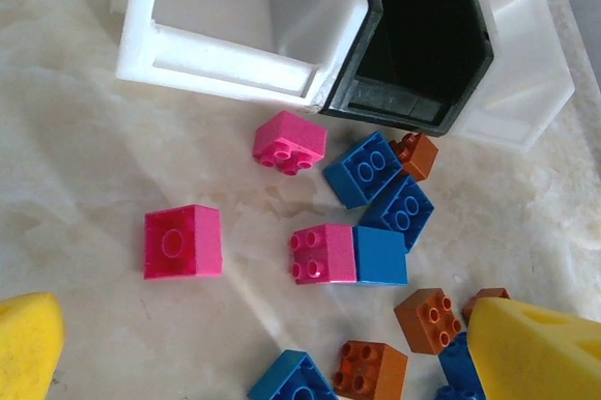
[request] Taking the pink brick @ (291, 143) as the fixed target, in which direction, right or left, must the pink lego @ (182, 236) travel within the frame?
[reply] right
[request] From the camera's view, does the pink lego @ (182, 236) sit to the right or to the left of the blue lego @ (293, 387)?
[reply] left
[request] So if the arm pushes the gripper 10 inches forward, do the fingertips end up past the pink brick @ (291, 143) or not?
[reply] yes
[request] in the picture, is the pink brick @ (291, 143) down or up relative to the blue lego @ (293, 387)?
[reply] up
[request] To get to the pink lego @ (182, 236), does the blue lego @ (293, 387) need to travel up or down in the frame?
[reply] up
